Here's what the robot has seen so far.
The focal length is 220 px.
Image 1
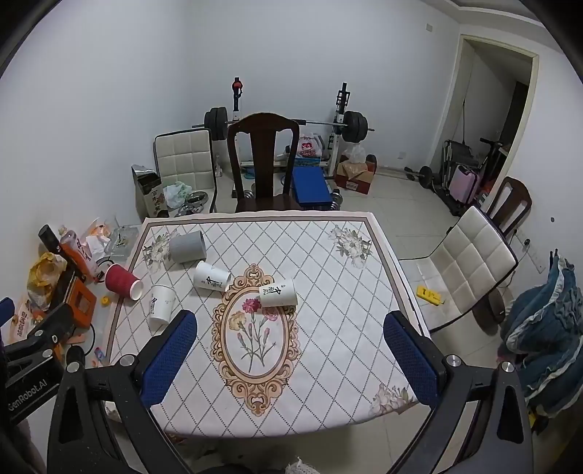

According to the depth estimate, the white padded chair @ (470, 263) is 829 millimeters from the camera.
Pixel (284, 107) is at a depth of 1919 millimeters.
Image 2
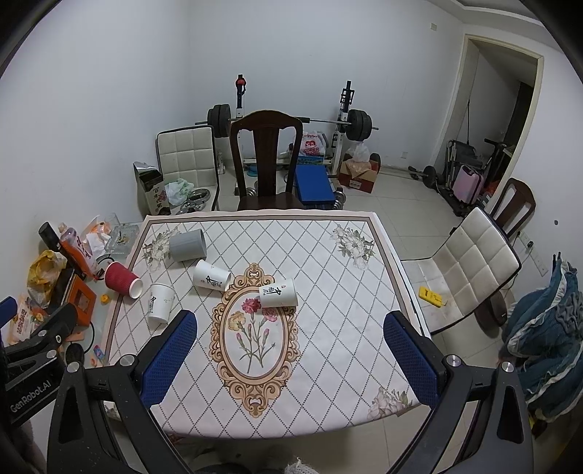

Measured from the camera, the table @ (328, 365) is 461 millimeters away.
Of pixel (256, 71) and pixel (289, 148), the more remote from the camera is pixel (289, 148).
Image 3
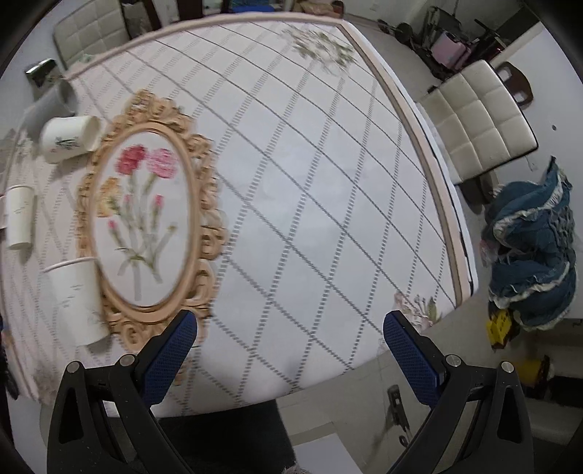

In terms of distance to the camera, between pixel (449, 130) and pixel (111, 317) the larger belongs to pixel (449, 130).
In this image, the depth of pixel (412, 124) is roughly 304 millimeters.
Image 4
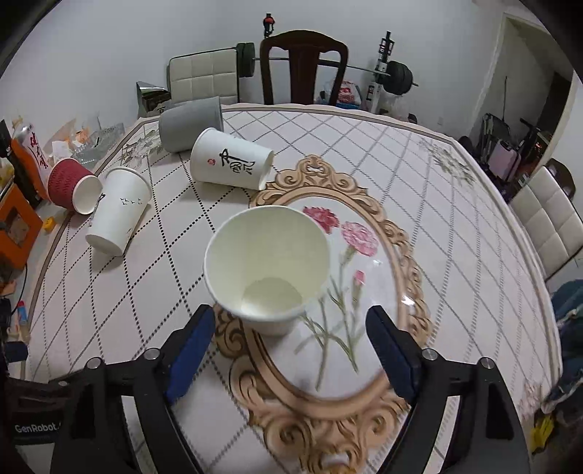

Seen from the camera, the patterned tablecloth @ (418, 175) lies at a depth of 329 millimeters.
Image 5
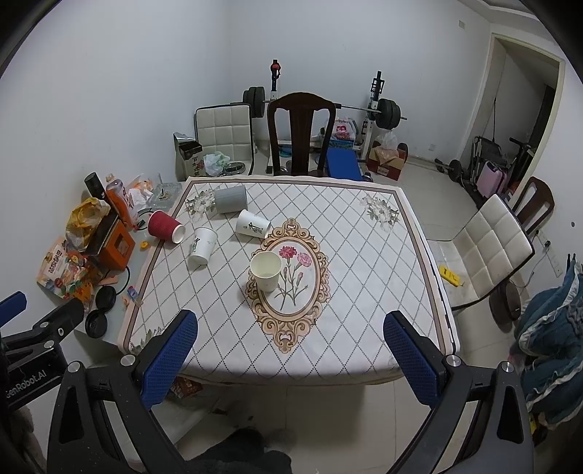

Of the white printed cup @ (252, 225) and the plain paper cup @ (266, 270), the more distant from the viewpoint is the white printed cup.
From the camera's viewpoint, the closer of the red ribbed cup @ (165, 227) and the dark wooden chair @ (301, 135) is the red ribbed cup.
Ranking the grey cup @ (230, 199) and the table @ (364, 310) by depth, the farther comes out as the grey cup.
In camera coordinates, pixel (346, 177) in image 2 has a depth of 2194 millimeters.
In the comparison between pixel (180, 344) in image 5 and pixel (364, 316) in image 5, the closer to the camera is pixel (180, 344) in image 5.
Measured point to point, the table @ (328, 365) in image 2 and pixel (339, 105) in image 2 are 2315 millimeters apart.
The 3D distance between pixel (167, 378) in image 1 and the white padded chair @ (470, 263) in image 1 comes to 1198 millimeters.
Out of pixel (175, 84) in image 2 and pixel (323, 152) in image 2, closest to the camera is pixel (175, 84) in image 2.
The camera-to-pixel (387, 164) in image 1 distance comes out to 2570 millimeters.
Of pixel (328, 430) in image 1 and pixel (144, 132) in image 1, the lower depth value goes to pixel (328, 430) in image 1.
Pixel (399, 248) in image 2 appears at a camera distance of 1729 millimeters.
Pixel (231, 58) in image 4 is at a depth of 817 millimeters.
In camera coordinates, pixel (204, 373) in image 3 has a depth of 206 millimeters.
